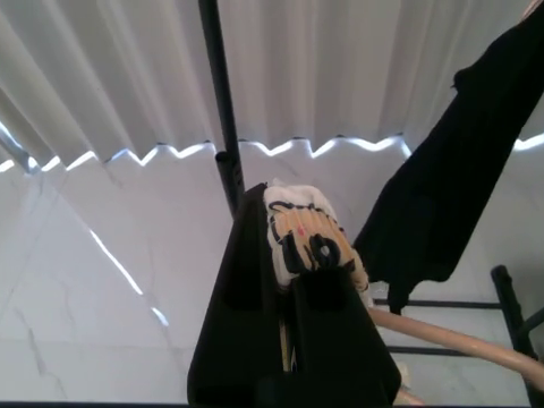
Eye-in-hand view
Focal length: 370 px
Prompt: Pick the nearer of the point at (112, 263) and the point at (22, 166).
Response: From the camera's viewpoint, the closer of the point at (112, 263) and the point at (22, 166) is the point at (112, 263).

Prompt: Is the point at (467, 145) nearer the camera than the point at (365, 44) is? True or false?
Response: true

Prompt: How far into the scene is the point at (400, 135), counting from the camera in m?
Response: The point at (400, 135) sits 1.47 metres from the camera.

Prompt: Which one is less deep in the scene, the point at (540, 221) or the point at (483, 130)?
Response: When the point at (540, 221) and the point at (483, 130) are compared by distance to the camera, the closer is the point at (483, 130).

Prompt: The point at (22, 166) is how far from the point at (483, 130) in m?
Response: Taking depth into account, the point at (483, 130) and the point at (22, 166) are 1.73 metres apart.

